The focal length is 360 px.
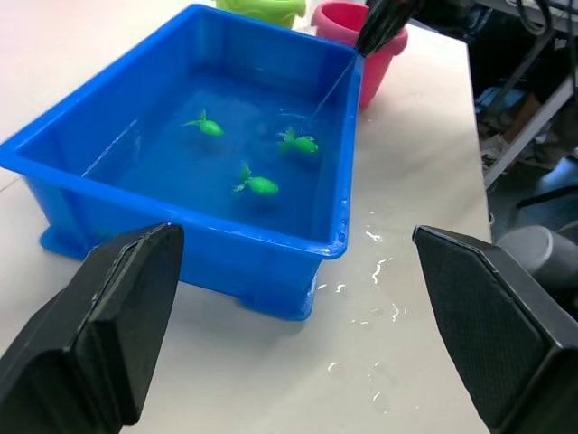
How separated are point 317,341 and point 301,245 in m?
0.093

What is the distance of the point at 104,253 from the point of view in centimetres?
6.9

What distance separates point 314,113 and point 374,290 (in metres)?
0.217

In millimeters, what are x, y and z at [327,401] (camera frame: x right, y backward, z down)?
(25, -214, 112)

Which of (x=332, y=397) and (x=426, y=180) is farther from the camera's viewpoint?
(x=426, y=180)

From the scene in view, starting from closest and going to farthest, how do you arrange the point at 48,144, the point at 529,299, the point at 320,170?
the point at 529,299 < the point at 48,144 < the point at 320,170

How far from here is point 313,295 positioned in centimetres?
25.0

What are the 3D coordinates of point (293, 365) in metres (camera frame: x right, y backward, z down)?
(0.005, -0.224, 0.095)

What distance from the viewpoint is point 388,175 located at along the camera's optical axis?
1.246 feet

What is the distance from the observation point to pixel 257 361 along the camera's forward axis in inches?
8.71

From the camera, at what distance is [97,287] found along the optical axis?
6.1 centimetres

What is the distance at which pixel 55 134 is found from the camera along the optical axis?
0.216 metres

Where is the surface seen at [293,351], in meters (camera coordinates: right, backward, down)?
(0.005, -0.230, 0.088)

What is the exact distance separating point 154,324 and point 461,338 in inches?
2.58

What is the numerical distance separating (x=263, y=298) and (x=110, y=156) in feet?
0.537

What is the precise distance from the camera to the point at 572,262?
1.309ft

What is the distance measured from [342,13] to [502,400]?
1.602ft

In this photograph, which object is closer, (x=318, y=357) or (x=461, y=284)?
(x=461, y=284)

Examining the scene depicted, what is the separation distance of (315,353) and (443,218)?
0.205 m

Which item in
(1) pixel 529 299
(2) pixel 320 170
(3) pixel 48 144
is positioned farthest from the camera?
(2) pixel 320 170

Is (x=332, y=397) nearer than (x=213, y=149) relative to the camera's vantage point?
Yes

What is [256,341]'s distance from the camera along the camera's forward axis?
229 mm

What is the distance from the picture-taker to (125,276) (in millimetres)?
64
